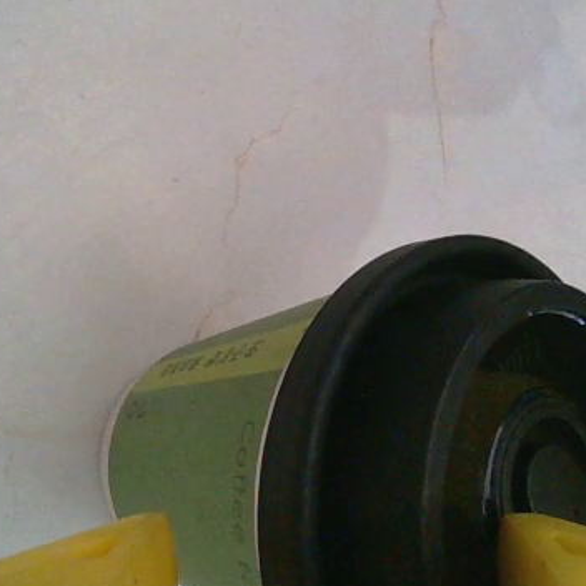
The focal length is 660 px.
(1) Say whether the arm needs to shift left or right to align with the black lid at pixel <455, 405>.
Solution: right
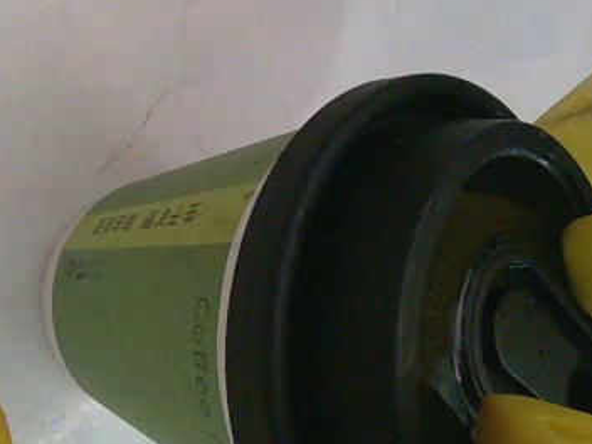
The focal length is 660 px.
(2) Say whether the arm needs to shift left or right to align with the coffee cup at pixel <143, 290>.
Solution: left
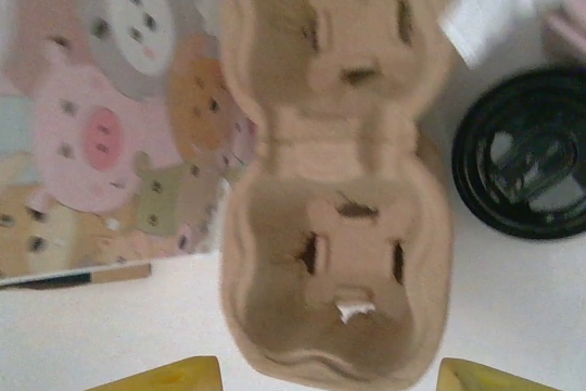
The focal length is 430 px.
(3) Say whether the arm needs to shift left or right to align with the loose round black lid at pixel <551, 149>.
Solution: right
